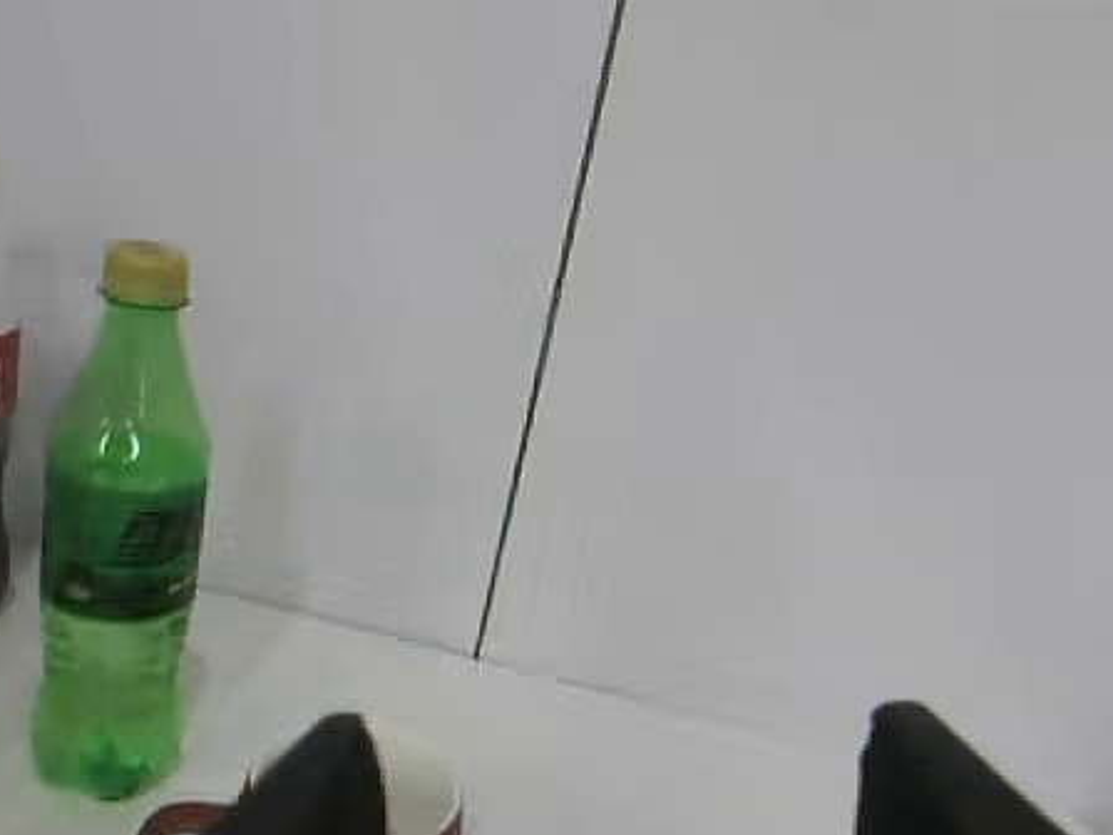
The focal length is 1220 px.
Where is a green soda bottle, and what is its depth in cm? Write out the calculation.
Location: (130, 446)
Opposite edges: (96, 792), (149, 243)
Apparent size = sqrt((149 - 96)^2 + (792 - 243)^2) = 552 px
Actual size ≈ 22.6 cm
Distance from the camera = focal length * actual size / apparent size = 1220 * 22.6 / 552 = 49.9 cm
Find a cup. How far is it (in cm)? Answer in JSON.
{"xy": [418, 784], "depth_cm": 44.8}
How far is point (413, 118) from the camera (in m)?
0.586
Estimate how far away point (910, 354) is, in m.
0.619
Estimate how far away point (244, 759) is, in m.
0.575
